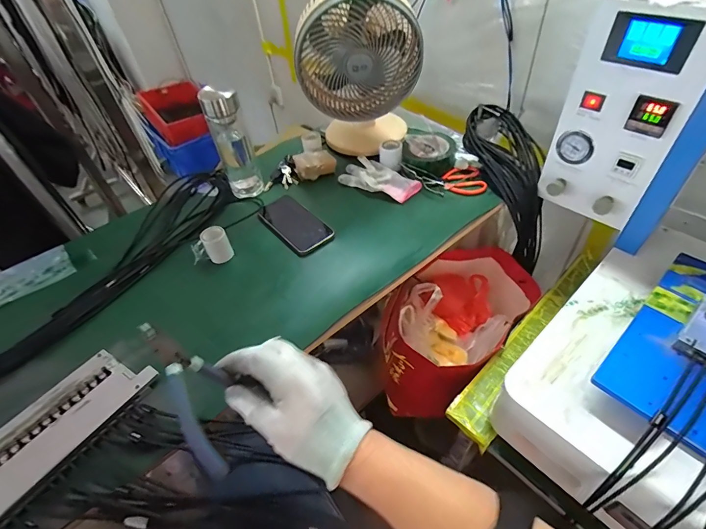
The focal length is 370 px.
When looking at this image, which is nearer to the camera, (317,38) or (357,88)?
(317,38)

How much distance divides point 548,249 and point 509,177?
19.08 inches

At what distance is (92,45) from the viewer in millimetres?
1062

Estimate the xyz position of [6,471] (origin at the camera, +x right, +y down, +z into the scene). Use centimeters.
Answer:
(-39.0, 23.3, 41.8)

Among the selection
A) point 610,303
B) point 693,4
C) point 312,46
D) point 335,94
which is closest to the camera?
point 693,4

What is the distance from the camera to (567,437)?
0.45 m

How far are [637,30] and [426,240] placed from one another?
1.275ft

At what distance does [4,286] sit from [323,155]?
2.066 ft

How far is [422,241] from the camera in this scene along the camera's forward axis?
62.5cm

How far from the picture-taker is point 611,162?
1.906ft

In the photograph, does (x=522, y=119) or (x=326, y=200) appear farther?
(x=522, y=119)

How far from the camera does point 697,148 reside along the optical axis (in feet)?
1.67

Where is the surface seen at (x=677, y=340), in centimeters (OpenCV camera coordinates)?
(41.0, 9.6, 46.9)

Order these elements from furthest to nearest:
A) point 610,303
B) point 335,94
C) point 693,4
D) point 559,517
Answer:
1. point 335,94
2. point 610,303
3. point 559,517
4. point 693,4

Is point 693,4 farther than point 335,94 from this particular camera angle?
No

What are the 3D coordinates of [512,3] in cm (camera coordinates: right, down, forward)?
(33.4, -54.8, 77.9)

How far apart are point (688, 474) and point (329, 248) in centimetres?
51.9

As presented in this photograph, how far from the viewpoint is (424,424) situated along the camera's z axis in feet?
2.98

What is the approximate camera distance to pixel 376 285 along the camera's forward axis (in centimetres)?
59.0

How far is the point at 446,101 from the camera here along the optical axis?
104.6 cm

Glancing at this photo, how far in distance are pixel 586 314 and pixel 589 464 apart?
0.22 meters

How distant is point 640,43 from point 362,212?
467 millimetres

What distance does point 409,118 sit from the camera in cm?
90.4
